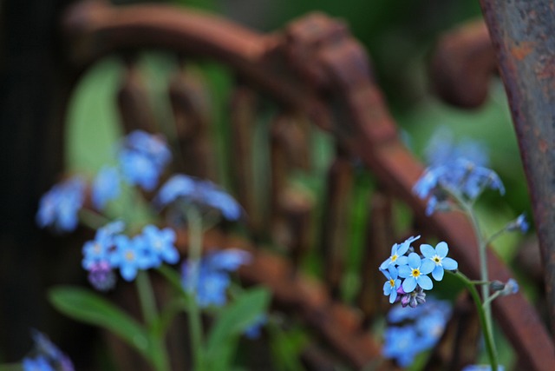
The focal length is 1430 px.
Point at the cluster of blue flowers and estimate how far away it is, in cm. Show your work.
Position in the image: (107, 181)
Endpoints: (38, 222), (165, 144)
Apparent size = sqrt((165 - 38)^2 + (222 - 144)^2) = 149 px
True size: about 4.9 cm
Depth = focal length * true size / apparent size = 1430 * 4.9 / 149 = 47.0 cm
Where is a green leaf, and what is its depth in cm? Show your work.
Position in the image: (100, 314)
Endpoints: (50, 289), (148, 341)
Apparent size = sqrt((148 - 50)^2 + (341 - 289)^2) = 111 px
True size: about 3.3 cm
Depth = focal length * true size / apparent size = 1430 * 3.3 / 111 = 42.5 cm
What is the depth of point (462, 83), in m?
0.439
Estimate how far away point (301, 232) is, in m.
0.488
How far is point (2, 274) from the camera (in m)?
0.575
